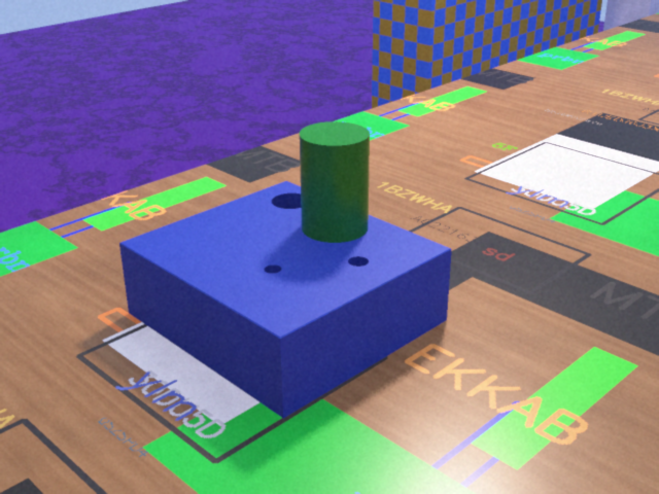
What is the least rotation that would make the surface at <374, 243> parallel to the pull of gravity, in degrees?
90 degrees
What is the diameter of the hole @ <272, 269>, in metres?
0.009 meters
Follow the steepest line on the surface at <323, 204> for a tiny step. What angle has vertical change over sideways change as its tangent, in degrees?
90 degrees
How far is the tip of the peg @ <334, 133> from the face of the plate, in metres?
0.054 meters
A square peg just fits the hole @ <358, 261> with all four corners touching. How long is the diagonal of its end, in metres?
0.011 meters
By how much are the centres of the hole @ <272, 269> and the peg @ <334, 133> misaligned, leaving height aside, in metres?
0.056 meters
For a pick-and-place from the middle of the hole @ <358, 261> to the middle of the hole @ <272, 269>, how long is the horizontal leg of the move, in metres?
0.043 meters
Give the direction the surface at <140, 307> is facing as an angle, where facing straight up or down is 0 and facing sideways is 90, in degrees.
90 degrees
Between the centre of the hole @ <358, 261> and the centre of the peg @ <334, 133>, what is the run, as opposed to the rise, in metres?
0.040 meters
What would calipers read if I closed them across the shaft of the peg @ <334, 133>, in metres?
0.036 meters
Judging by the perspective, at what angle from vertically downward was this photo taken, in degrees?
63 degrees
